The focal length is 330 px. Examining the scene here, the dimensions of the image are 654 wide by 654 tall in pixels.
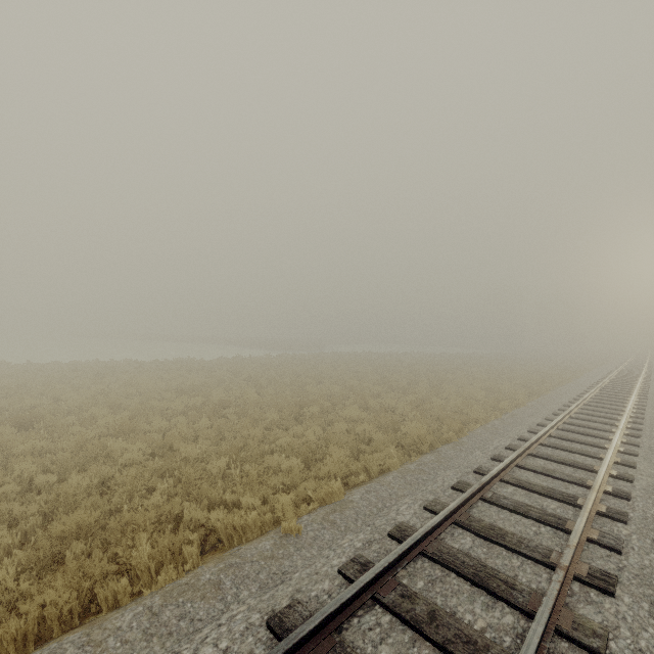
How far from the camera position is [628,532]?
17.1 feet

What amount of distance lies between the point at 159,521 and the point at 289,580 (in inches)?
121

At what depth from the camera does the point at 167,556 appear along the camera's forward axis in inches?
186

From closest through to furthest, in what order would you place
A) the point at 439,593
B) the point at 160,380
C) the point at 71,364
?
the point at 439,593 < the point at 160,380 < the point at 71,364

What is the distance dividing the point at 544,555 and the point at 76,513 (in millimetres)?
7238

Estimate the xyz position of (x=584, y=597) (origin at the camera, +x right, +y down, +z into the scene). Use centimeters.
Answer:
(307, 323, 390)

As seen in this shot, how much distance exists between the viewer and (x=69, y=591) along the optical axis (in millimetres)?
3979

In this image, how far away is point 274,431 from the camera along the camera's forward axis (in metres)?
10.6

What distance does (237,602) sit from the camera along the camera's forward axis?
383cm

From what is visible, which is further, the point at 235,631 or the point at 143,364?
the point at 143,364

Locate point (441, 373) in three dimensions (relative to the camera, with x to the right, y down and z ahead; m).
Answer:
(8.49, 3.43, 24.14)

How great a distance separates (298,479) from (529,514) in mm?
4395

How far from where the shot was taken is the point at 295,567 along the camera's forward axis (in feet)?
14.4

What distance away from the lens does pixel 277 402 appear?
576 inches

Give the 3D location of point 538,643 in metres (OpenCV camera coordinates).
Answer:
(1.97, 2.96, 3.06)

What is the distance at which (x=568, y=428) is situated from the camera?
10.6 m

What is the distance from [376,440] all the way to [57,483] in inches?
303

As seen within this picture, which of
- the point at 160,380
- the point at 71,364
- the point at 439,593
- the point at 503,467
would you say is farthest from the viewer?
the point at 71,364

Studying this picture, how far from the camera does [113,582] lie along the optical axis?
4.17 meters

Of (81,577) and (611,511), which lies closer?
(81,577)

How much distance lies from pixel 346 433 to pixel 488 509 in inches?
203

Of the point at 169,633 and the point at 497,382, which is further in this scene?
the point at 497,382
